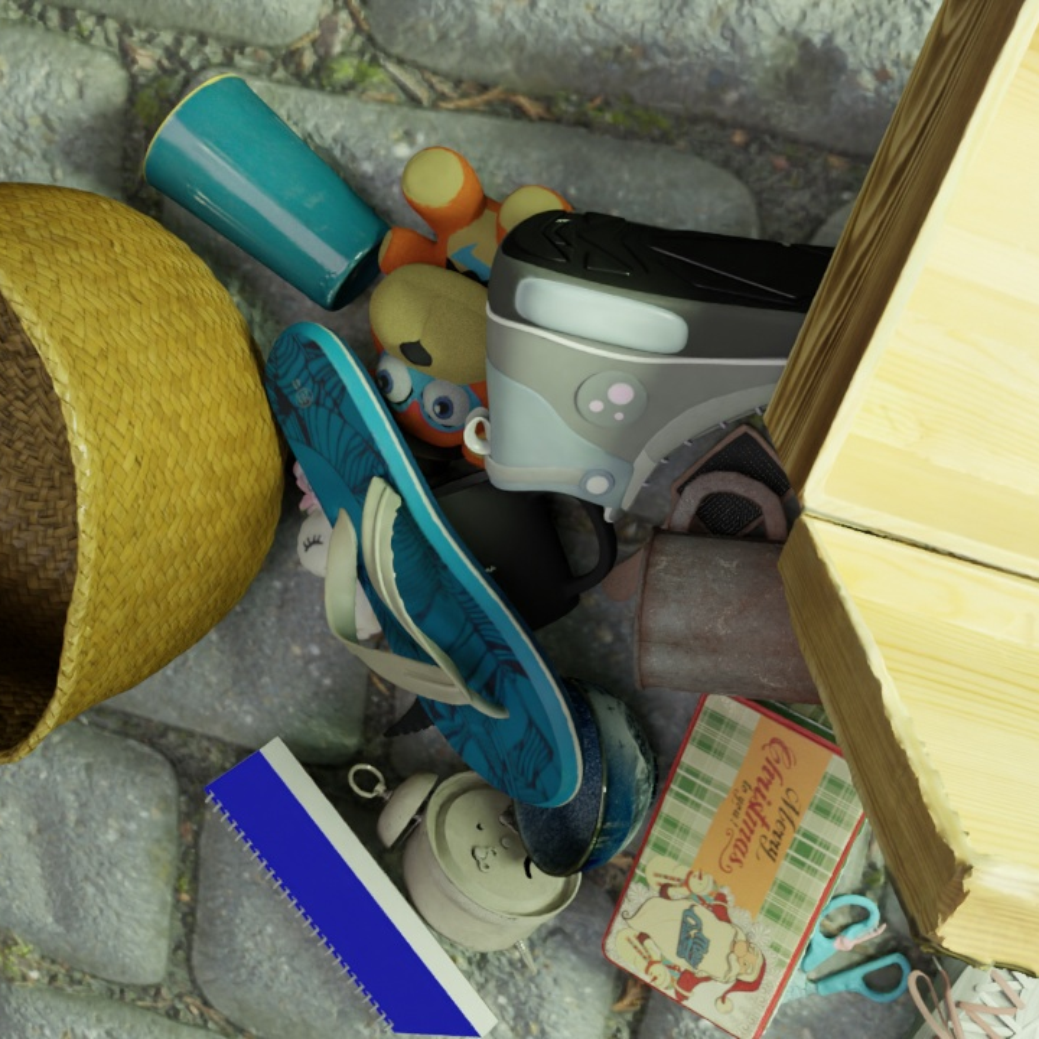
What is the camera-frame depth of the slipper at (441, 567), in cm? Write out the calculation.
Edge pixels: (273, 344), (563, 805)
True span parallel to the image plane ≈ 29.0 cm
Apparent span = sqrt((563 - 273)^2 + (805 - 344)^2) = 545 px
Focal length ≈ 1320 px
Distance from the camera = focal length * true span / apparent span = 1320 * 29.0 / 545 = 70.2 cm
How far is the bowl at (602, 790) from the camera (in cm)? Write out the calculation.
Edge pixels: (618, 697), (547, 874)
True span parallel to the image plane ≈ 11.1 cm
Apparent span = sqrt((618 - 547)^2 + (874 - 697)^2) = 191 px
Distance from the camera = focal length * true span / apparent span = 1320 * 11.1 / 191 = 76.7 cm
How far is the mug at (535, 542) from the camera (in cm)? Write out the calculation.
Edge pixels: (459, 478), (566, 615)
True span parallel to the image plane ≈ 9.8 cm
Apparent span = sqrt((566 - 459)^2 + (615 - 478)^2) = 174 px
Distance from the camera = focal length * true span / apparent span = 1320 * 9.8 / 174 = 74.3 cm
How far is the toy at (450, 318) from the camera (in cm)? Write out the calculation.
Edge pixels: (533, 184), (441, 448)
True span parallel to the image plane ≈ 15.2 cm
Apparent span = sqrt((533 - 441)^2 + (448 - 184)^2) = 280 px
Distance from the camera = focal length * true span / apparent span = 1320 * 15.2 / 280 = 71.7 cm
